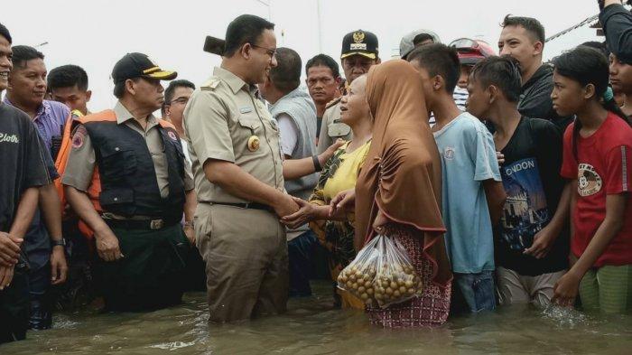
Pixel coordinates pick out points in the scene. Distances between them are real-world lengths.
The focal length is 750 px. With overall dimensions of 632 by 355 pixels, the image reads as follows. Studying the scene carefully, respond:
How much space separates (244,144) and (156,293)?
154cm

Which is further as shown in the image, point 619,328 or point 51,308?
point 51,308

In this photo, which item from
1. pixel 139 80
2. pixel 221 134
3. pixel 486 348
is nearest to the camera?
pixel 486 348

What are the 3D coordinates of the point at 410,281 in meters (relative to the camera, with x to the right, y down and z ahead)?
(0.49, 0.54, 3.89)

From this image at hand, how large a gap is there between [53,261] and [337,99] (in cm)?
253

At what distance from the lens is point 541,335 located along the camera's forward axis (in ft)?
13.4

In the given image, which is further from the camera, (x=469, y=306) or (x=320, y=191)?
(x=320, y=191)

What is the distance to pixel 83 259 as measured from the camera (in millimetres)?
5965

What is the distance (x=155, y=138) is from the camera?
563cm

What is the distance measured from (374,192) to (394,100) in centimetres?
52

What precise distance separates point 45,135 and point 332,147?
7.57 ft

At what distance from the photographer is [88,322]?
17.6ft

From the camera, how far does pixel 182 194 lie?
18.5 ft

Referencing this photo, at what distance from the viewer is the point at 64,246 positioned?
536 cm

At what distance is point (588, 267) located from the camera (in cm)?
432

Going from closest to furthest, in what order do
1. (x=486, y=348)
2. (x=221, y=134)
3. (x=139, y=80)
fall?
(x=486, y=348)
(x=221, y=134)
(x=139, y=80)

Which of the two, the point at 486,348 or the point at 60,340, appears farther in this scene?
the point at 60,340

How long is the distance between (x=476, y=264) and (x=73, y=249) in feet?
10.9

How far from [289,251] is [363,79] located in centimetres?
150

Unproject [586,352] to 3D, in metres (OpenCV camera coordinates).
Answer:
(1.35, 0.87, 3.73)

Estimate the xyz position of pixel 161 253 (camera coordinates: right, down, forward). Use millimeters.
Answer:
(-1141, 559, 5512)

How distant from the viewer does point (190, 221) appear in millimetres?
5980

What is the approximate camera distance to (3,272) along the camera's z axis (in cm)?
432
